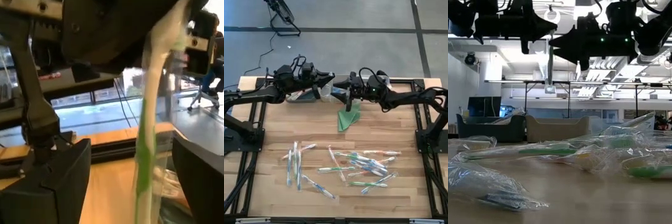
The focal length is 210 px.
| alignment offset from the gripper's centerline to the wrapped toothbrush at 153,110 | 0.007 m to the right, then 0.022 m up. |
